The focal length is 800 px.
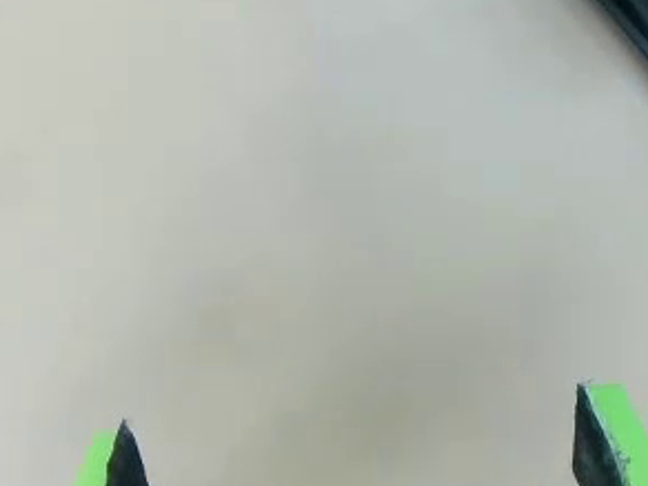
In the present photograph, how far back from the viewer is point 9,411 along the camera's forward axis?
362mm

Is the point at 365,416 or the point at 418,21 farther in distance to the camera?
the point at 365,416

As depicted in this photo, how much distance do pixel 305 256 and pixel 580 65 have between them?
5.52 inches

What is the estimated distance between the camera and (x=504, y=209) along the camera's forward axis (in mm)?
332

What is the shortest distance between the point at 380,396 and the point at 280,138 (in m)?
0.120

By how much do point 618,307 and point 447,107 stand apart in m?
0.116

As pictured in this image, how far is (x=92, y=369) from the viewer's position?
1.164 feet

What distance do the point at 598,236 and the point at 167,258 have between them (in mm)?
184

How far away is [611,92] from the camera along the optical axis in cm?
31.9

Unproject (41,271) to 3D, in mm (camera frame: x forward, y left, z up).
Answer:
(346, 126, -15)

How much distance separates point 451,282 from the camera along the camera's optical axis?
13.34 inches

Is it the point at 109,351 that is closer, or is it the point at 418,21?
the point at 418,21

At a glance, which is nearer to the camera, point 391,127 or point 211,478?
point 391,127

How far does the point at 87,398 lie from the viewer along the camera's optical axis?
0.358m

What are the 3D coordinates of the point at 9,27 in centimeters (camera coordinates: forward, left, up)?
(32.4, 13.8, 9.0)

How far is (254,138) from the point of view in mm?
330

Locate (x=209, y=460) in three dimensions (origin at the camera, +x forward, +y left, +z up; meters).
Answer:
(0.361, 0.053, -0.100)

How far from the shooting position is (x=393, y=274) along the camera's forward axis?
339 millimetres

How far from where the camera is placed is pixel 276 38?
1.053 feet

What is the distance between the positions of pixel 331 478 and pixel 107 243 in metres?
0.144

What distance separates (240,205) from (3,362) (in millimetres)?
138
